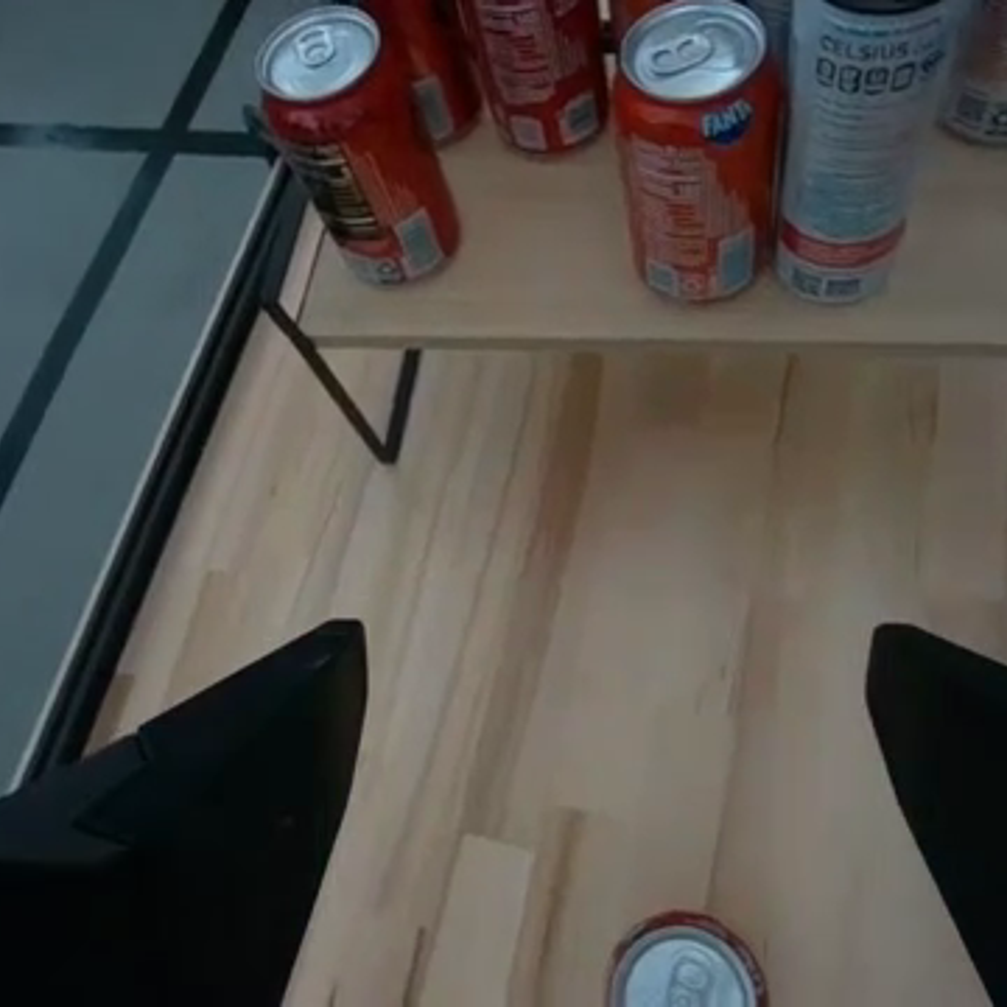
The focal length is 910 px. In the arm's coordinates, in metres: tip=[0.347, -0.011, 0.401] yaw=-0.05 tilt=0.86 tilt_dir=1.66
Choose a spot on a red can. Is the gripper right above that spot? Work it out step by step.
Red can: pixel (683, 963)
Where the gripper would land: (698, 929)
Offset right in the picture ≈ -0.004 m
Offset up in the picture ≈ -0.020 m
Picture right, in the arm's axes = (cos(yaw), sin(yaw)) = (cos(-0.05), sin(-0.05)) = (0.999, -0.050)
Picture up, in the arm's axes = (-sin(yaw), cos(yaw)) = (0.050, 0.999)
Move = offset right × picture right + offset up × picture up = -0.004 × (0.999, -0.050) + (-0.020) × (0.050, 0.999) = (-0.005, -0.020) m
New position = tip + move = (0.347, -0.011) + (-0.005, -0.020) = (0.342, -0.031) m
Length of the move = √((-0.005)² + (-0.020)²) = 0.021 m
Lined up (within 0.02 m)? 0.021 ≥ 0.02, so no
